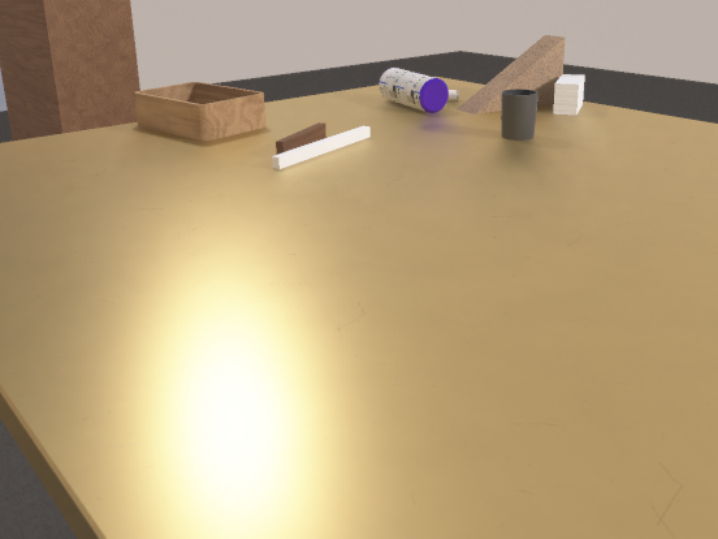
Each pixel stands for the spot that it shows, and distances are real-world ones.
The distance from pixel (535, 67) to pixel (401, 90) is 21.1 cm.
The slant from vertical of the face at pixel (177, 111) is 0 degrees.
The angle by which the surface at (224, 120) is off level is 90 degrees.
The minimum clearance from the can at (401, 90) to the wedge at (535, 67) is 2.5 cm.
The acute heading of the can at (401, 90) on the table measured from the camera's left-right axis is 62 degrees.
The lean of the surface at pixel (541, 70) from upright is 0 degrees.
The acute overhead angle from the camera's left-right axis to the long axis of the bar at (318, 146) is 55 degrees.
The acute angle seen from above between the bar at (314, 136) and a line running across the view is 65 degrees.
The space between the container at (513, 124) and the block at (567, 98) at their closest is 13.8 cm.
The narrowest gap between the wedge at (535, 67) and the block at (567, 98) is 0.8 cm.
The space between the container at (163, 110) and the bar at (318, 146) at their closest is 15.3 cm.
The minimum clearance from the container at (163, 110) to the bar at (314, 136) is 10.9 cm.
